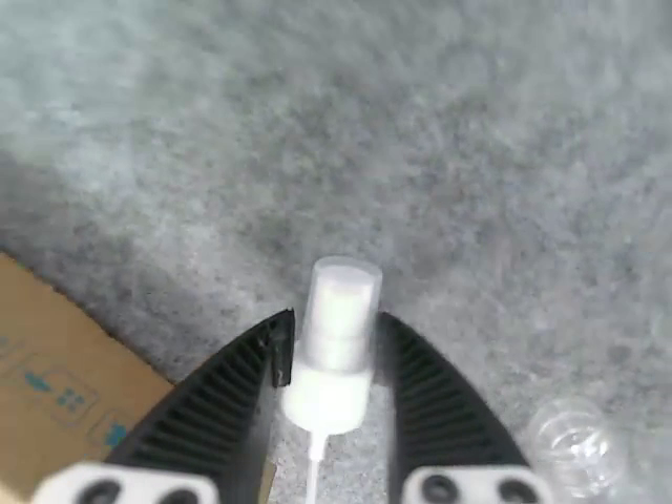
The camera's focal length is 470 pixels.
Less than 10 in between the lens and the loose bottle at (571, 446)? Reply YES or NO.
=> YES
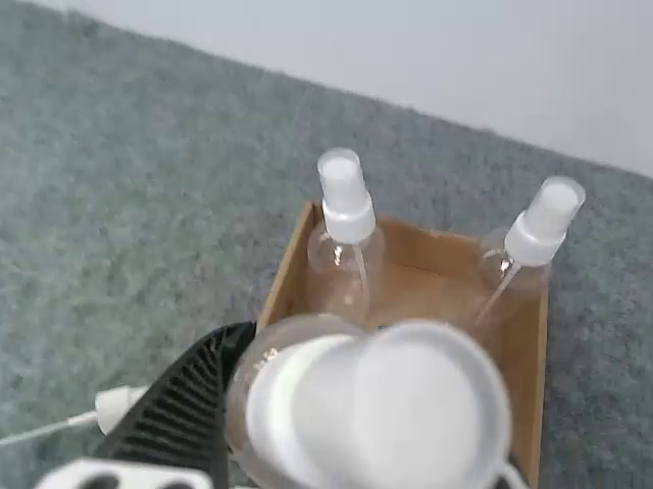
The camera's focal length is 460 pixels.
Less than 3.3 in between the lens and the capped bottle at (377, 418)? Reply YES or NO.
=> YES
